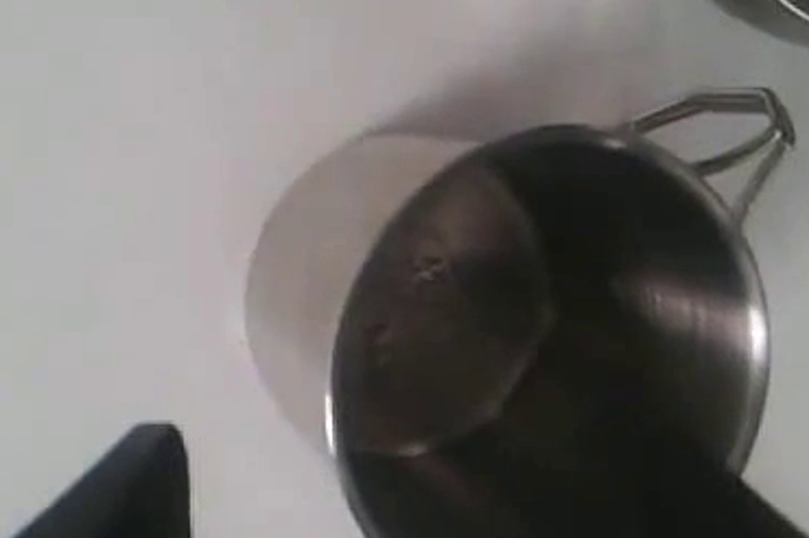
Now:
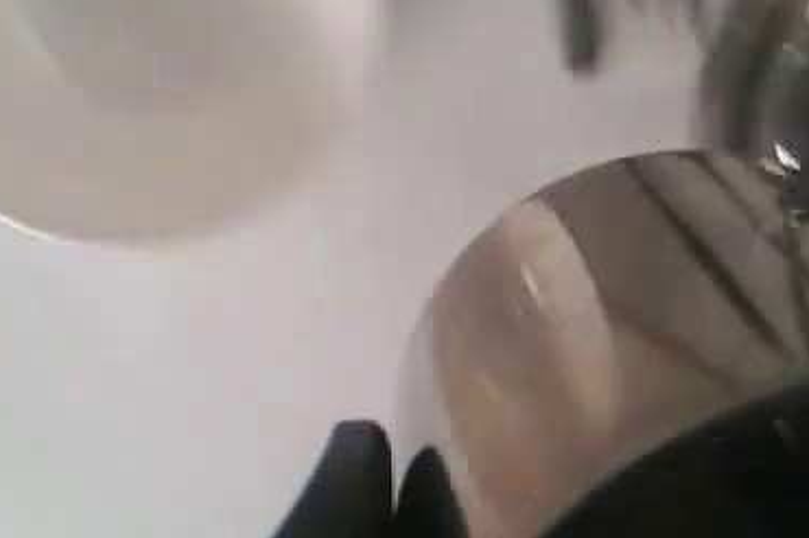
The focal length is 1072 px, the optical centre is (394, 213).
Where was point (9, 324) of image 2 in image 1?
out of view
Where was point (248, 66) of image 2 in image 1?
out of view
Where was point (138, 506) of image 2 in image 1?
out of view
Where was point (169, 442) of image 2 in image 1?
out of view
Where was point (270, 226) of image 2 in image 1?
out of view
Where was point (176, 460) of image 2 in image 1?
out of view
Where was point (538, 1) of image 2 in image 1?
out of view
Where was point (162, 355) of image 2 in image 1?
out of view
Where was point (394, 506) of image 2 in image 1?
on the gripper
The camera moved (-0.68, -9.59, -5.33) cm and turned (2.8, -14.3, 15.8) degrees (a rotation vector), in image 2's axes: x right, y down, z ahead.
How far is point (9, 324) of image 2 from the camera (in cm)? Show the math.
Same point in image 1: out of view, so can't triangulate
Depth by eye ≈ 27.3 cm
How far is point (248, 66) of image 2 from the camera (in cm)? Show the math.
Same point in image 1: out of view, so can't triangulate
Depth by eye ≈ 27.8 cm
